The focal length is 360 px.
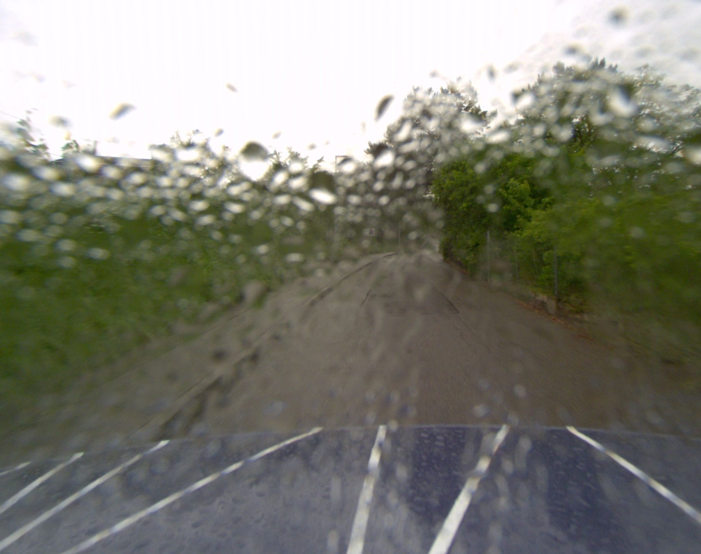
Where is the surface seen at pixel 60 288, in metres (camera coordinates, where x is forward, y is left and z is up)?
(5.48, 3.96, -0.13)

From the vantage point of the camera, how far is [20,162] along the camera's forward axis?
7847 mm

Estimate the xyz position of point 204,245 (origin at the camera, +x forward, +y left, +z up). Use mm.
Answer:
(10282, 3906, 884)

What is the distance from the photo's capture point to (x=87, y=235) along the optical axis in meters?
7.15

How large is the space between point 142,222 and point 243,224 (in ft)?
17.7

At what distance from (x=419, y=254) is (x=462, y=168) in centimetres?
2092

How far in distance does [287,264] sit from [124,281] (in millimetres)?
7289

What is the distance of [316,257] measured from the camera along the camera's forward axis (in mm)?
17862

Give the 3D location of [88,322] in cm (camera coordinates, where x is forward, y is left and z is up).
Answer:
(509, 331, -55)

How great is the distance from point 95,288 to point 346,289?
7161 millimetres

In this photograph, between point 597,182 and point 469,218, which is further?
point 469,218

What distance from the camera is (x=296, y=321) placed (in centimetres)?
717

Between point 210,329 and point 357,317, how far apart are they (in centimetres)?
285

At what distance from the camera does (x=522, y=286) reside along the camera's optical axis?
8.39 meters

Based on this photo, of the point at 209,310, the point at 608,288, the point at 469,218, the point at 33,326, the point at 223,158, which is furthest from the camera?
the point at 223,158

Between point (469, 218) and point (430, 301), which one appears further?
point (469, 218)

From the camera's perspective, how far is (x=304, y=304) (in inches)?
347

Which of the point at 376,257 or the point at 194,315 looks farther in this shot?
the point at 376,257

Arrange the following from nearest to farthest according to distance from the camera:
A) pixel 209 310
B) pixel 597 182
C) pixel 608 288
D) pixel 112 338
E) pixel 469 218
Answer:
1. pixel 112 338
2. pixel 608 288
3. pixel 209 310
4. pixel 597 182
5. pixel 469 218

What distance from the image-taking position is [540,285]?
7154 mm

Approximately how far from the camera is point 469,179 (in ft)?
35.4

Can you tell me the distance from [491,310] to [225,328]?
5415 mm

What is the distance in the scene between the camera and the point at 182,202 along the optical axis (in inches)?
413
